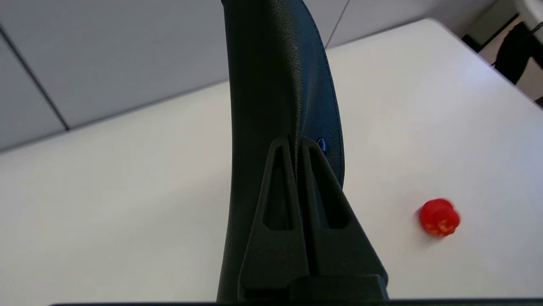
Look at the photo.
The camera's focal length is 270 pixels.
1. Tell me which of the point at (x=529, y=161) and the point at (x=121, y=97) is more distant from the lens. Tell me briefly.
The more distant is the point at (x=529, y=161).
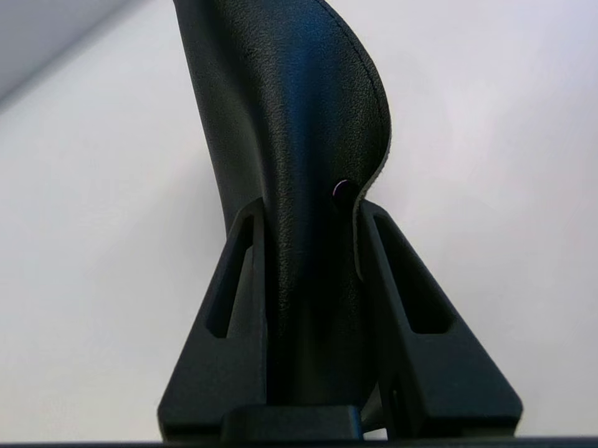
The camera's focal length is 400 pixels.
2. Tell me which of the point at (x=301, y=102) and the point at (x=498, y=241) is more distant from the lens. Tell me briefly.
The more distant is the point at (x=498, y=241).
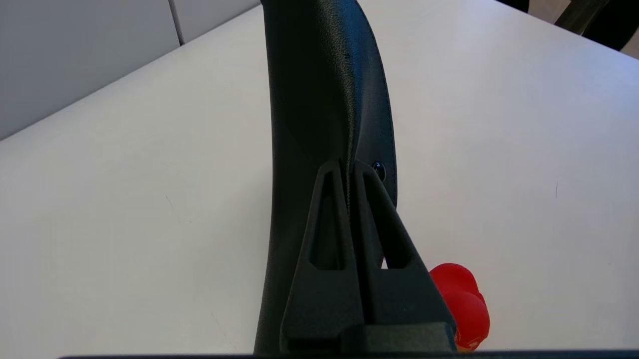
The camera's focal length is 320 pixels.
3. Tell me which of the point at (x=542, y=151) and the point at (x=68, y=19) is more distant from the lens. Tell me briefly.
The more distant is the point at (x=542, y=151).
